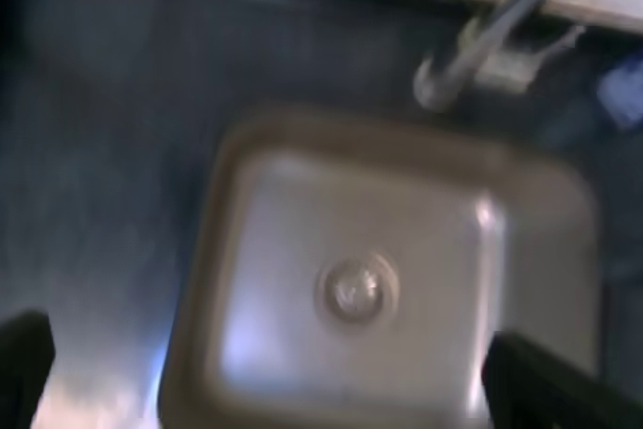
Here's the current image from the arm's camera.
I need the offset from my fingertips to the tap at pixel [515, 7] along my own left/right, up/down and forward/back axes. 7.0in to the right, then 1.5in up, then 11.3in forward
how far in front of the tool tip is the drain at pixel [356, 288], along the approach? About 10.9in
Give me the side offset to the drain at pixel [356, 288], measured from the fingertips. 3.2in to the right
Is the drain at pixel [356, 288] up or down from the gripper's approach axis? Down
